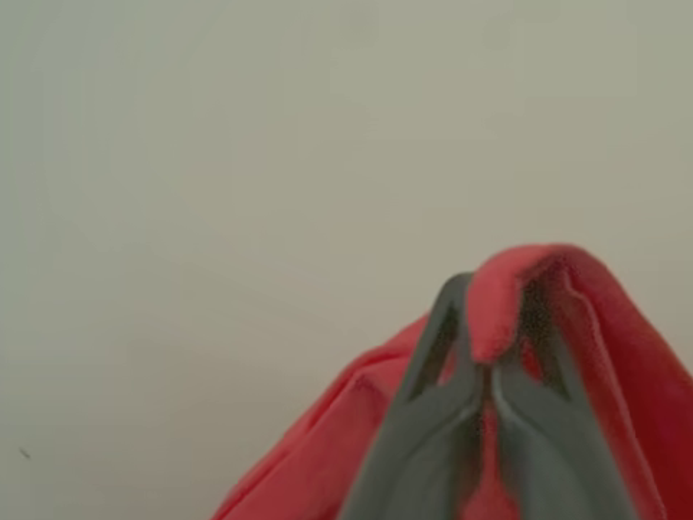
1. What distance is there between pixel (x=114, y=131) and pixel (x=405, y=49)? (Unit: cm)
Somewhere around 14.2 centimeters.
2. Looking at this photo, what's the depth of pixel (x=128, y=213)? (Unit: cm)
About 34.7 centimeters.
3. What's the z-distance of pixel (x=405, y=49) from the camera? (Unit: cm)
Depth: 26.8 centimeters.
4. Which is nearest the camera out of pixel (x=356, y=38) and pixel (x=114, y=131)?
It's pixel (x=356, y=38).
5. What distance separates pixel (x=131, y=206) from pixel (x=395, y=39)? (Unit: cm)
I'd say 14.7 centimeters.
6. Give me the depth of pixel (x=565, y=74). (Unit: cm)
Somewhere near 24.4 centimeters.
